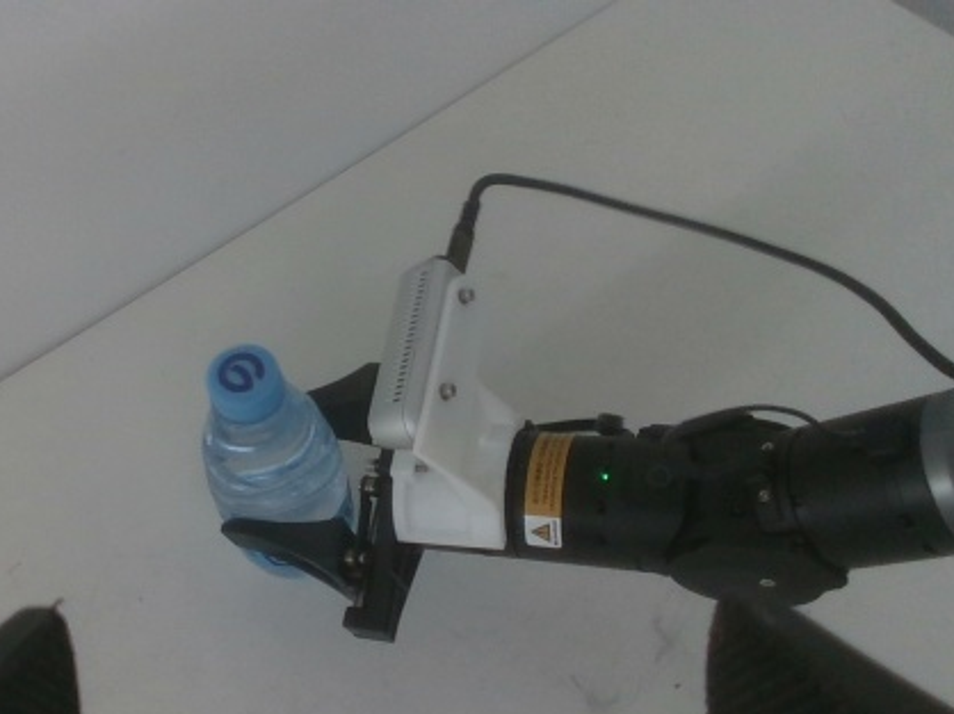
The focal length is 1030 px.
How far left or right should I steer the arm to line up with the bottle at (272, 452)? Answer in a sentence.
The left/right gap between the gripper fingers and the bottle at (272, 452) measures 0.041 m to the left.
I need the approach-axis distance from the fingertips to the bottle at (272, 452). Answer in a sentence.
The axial distance from the jaws to the bottle at (272, 452) is 0.323 m.
